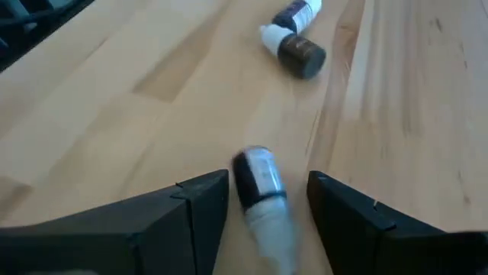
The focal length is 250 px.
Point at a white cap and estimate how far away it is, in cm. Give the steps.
Position in the image: (273, 33)
Edges: (265, 46), (279, 26)
Span in pixels = √((279 - 265)² + (46 - 26)²) = 24 px
True span ≈ 1.5 cm
Distance from the camera = focal length × true span / span in pixels = 250 × 1.5 / 24 = 15.6 cm
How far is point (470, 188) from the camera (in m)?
0.11
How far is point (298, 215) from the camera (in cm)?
10.4
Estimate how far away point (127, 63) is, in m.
0.17
